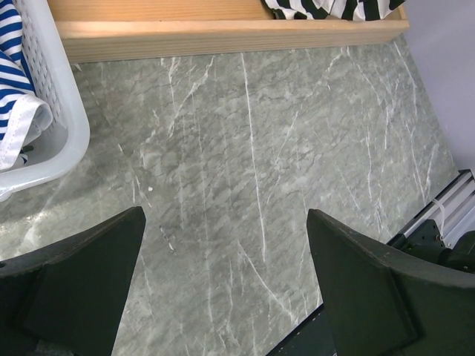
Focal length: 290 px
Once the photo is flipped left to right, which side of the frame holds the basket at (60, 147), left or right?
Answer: right
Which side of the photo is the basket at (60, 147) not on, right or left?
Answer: right
